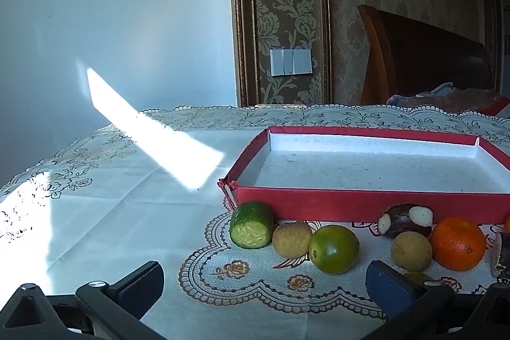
Using pixel coordinates with the origin at the top-left corner, does the orange near (457, 239) have a smaller x value than the yellow-brown round fruit near (290, 237)?
No.
Which way do you tap the yellow-brown round fruit near (290, 237), right or left in this view, to open the gap between it and the orange near (457, 239)?
Left.
